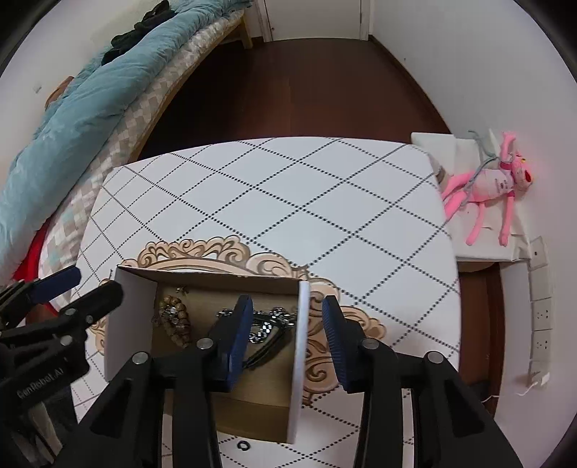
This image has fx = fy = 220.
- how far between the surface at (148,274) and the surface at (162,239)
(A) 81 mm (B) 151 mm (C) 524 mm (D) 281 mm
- (A)
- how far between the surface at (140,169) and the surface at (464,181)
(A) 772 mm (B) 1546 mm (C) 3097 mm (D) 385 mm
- (A)
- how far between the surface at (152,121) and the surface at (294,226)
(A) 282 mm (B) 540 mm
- (B)
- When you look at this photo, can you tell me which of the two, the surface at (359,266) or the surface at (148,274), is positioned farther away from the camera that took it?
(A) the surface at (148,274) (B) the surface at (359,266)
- (B)
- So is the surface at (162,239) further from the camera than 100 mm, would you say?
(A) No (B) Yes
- (B)
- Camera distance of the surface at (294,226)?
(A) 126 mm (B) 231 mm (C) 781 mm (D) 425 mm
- (B)
